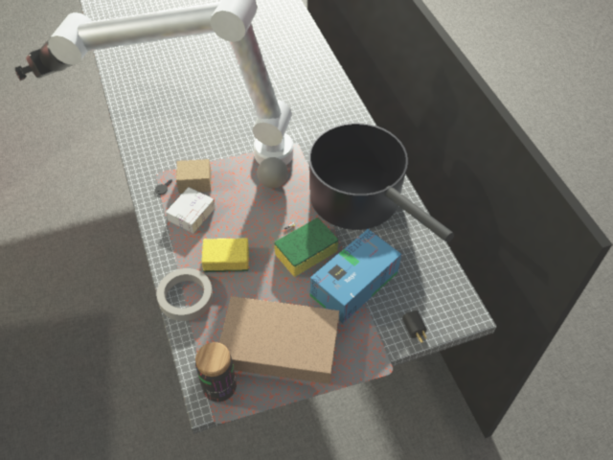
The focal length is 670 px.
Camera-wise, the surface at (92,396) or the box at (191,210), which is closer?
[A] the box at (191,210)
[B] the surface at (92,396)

A

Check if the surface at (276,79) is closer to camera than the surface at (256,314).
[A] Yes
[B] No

B

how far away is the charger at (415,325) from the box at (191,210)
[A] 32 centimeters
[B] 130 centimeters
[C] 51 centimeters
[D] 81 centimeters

C

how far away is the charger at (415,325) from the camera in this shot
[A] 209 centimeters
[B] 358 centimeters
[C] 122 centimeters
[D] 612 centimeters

C

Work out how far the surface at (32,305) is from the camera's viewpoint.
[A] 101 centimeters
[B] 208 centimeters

B

